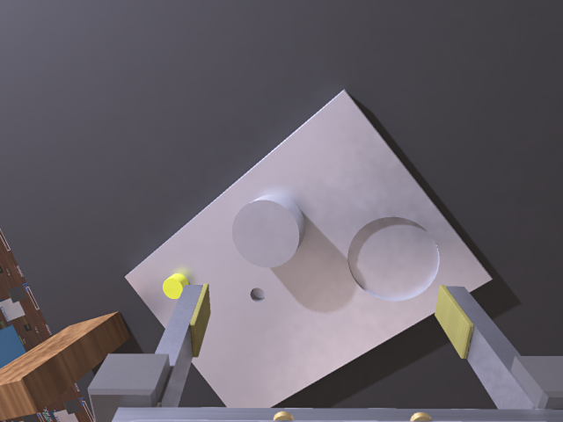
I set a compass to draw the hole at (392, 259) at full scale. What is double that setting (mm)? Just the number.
47

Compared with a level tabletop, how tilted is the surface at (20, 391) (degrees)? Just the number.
1

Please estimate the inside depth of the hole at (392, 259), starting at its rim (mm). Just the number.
3

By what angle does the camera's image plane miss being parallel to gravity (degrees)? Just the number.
72

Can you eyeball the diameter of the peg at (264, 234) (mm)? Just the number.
37

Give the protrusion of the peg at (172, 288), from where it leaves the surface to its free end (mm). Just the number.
8

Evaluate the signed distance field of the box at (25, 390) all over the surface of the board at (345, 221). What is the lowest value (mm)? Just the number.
29

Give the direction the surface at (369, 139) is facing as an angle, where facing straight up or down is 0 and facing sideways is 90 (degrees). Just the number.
0

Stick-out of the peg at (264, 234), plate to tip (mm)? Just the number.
17

